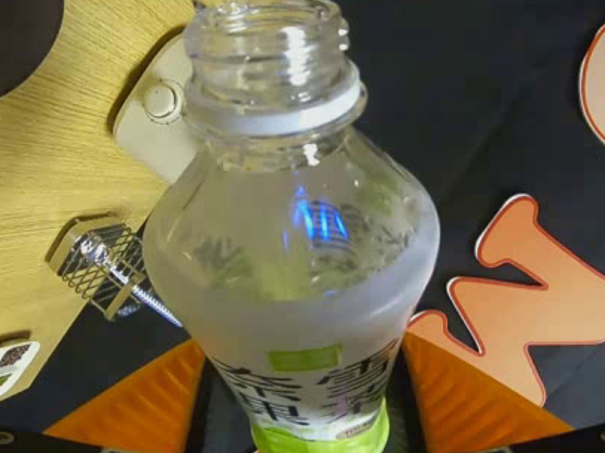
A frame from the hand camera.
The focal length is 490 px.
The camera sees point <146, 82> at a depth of 35 cm.
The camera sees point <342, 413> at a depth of 13 cm.
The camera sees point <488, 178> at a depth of 59 cm.
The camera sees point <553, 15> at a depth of 56 cm.
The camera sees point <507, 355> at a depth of 60 cm.
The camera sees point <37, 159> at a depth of 37 cm.
